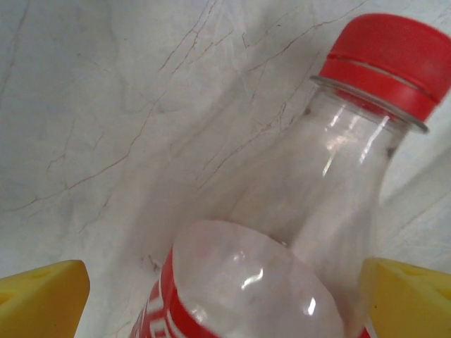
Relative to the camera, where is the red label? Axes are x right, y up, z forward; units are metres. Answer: (-0.012, -0.041, 0.074)
